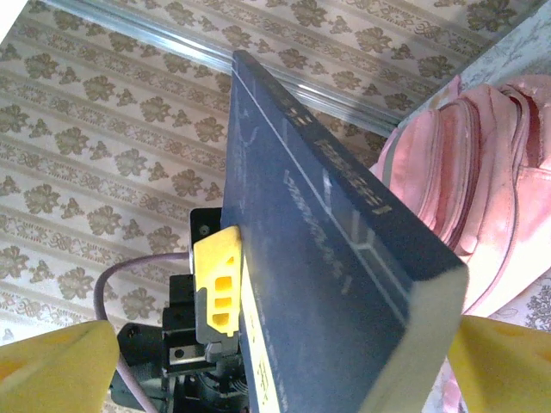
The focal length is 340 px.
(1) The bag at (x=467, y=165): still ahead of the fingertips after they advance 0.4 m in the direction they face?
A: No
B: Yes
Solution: A
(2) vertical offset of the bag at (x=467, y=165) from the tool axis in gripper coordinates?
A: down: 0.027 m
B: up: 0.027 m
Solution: A
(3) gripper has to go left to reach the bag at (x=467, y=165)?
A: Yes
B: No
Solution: B
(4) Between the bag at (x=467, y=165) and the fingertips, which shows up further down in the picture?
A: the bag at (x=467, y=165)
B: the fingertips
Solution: B
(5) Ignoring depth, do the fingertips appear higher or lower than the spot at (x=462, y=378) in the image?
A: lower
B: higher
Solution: B
